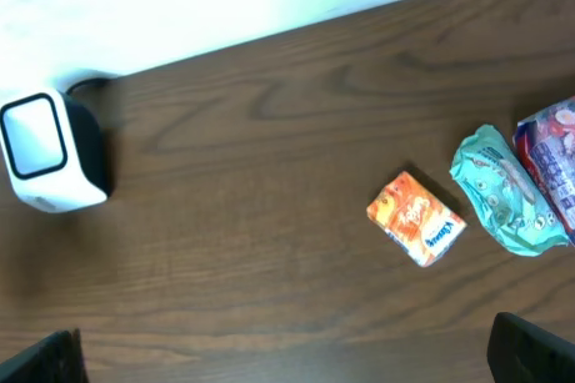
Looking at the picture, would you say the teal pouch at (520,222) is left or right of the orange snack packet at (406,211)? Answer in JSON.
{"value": "right"}

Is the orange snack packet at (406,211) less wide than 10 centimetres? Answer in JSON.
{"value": true}

